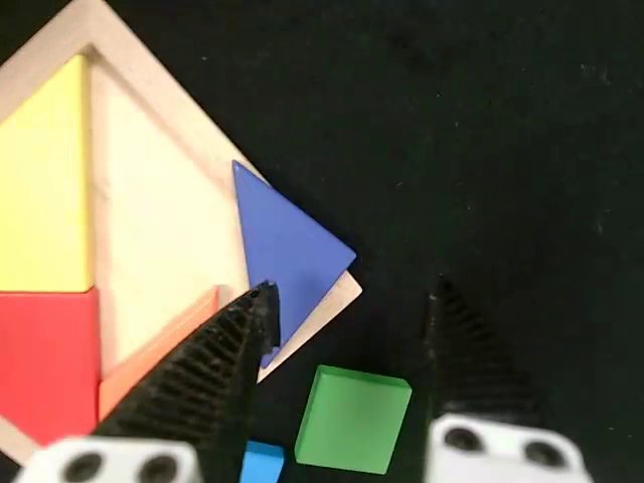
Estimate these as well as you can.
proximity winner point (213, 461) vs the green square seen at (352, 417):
point (213, 461)
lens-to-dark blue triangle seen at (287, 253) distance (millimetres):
150
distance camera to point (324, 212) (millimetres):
157
